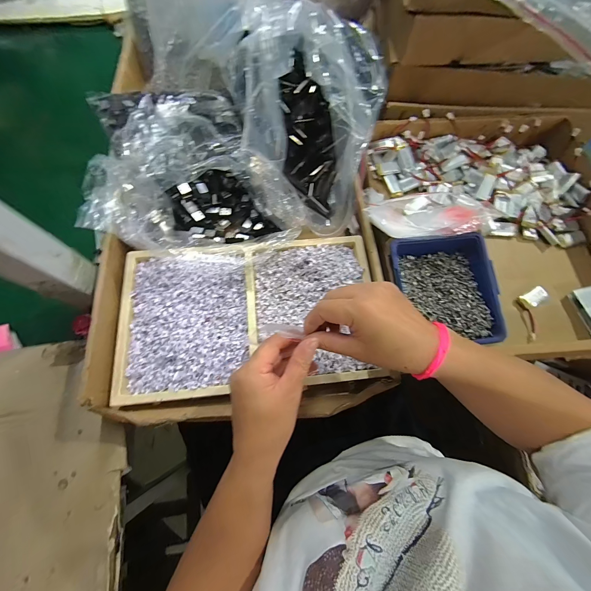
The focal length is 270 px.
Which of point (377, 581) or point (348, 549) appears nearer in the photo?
point (377, 581)

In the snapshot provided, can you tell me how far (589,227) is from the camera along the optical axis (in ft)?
1.348

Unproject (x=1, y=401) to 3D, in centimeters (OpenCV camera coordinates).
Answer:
(-35.8, 12.9, 33.5)

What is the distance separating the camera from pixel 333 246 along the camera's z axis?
391 mm

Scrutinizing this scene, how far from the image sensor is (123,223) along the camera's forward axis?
1.184 ft

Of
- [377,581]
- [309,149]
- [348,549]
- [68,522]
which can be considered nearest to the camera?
[377,581]

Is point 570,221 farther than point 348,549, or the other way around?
point 570,221

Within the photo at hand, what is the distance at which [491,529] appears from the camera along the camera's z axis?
19.3 cm

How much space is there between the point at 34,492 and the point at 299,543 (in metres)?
0.305

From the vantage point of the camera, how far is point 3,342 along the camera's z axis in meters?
0.363

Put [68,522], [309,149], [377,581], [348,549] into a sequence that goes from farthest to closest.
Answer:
[309,149] → [68,522] → [348,549] → [377,581]

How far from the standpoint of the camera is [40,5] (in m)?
0.590

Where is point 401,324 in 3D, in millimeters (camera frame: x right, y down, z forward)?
(86, 24, 223)

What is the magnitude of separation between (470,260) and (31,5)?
1019 millimetres

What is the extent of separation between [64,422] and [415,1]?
0.679m

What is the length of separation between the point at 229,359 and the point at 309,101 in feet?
1.199

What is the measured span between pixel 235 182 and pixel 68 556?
486 mm

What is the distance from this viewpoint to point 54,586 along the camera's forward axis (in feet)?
0.928

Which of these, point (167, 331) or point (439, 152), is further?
point (439, 152)

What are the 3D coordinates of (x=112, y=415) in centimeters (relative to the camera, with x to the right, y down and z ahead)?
(-19.6, 12.9, 29.5)

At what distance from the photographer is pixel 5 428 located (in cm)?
32.3

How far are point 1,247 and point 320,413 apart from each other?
33.5cm

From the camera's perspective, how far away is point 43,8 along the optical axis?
0.582m
